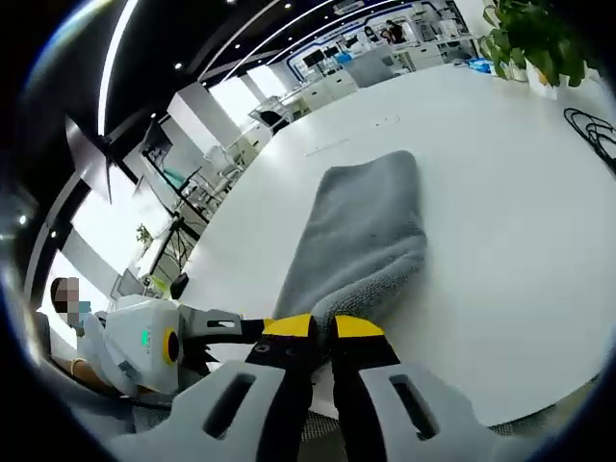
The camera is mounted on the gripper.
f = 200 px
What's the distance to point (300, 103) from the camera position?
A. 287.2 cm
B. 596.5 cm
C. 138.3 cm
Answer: A.
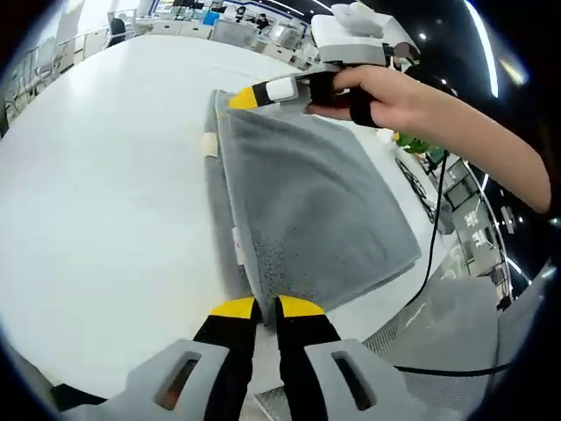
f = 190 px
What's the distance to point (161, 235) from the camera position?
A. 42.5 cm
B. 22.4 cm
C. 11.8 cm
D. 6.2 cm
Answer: C.
